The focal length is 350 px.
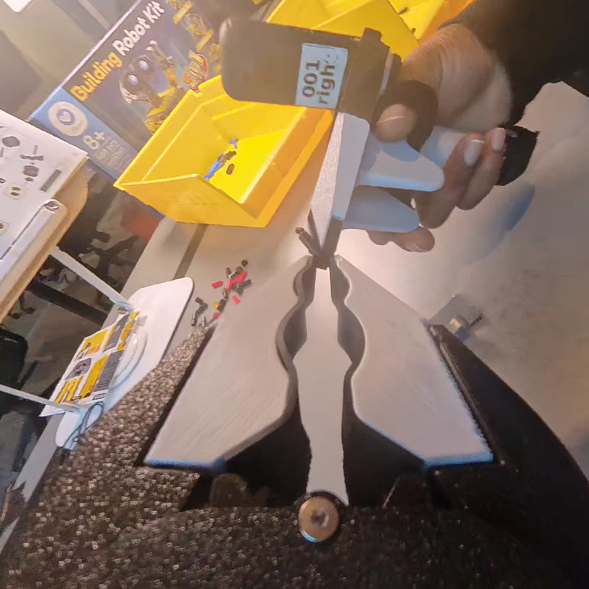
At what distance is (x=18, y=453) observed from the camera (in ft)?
6.530

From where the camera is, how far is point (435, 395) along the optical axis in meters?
0.074

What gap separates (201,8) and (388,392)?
753 millimetres

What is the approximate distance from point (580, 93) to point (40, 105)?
2.151 feet

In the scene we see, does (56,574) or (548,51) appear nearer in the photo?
(56,574)

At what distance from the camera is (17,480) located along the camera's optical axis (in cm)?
48.9

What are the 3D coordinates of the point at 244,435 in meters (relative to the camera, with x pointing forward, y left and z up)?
(0.069, 0.009, -0.027)

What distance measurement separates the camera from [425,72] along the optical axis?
17.8 centimetres

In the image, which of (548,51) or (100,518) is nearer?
(100,518)

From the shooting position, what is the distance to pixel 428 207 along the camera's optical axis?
0.700ft

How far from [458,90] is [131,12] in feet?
1.941

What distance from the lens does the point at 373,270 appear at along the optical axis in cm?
29.3

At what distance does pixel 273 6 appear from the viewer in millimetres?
775

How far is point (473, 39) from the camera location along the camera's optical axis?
190 mm

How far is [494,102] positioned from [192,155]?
527 millimetres

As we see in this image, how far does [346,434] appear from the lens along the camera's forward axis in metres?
0.221

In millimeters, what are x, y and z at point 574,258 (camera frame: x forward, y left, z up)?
(195, -171, 22)

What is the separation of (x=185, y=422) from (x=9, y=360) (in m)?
2.182

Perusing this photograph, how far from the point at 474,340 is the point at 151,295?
446 mm

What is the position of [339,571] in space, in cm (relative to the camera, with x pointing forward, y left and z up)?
(4.6, -0.6, -3.7)
